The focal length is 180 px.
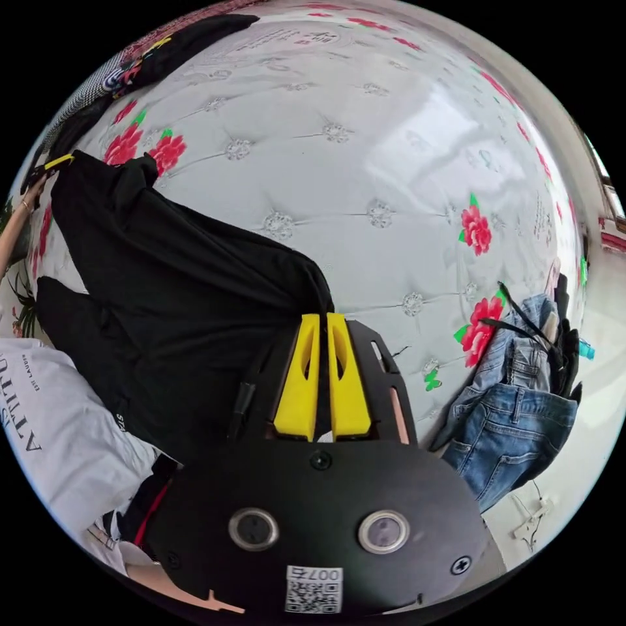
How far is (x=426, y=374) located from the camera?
32.9 cm

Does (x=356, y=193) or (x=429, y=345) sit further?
(x=429, y=345)

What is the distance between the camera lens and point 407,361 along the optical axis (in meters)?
0.316

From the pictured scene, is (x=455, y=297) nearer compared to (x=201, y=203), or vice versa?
(x=201, y=203)

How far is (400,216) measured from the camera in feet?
0.805

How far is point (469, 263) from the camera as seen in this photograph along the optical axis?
27.3 centimetres

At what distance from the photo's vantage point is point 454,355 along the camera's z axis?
12.85 inches

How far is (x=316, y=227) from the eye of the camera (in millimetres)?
245

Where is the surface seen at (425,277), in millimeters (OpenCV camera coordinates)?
(190, -73, 275)

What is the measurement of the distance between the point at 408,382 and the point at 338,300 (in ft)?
0.740

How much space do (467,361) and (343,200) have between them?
0.432 meters

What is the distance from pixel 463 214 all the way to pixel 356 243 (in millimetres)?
240

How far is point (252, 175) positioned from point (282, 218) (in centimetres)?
8.9

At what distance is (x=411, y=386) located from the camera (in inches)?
13.10

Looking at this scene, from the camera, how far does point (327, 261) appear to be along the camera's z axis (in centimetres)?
25.9

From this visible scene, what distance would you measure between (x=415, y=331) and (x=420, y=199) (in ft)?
0.762

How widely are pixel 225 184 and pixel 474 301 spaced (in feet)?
1.672

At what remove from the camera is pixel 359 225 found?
248 mm

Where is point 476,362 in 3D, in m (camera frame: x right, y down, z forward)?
(0.407, 0.106, 0.342)

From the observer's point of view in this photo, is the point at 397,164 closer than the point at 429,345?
Yes

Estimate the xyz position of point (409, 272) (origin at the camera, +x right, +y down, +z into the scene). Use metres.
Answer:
(0.156, -0.078, 0.271)
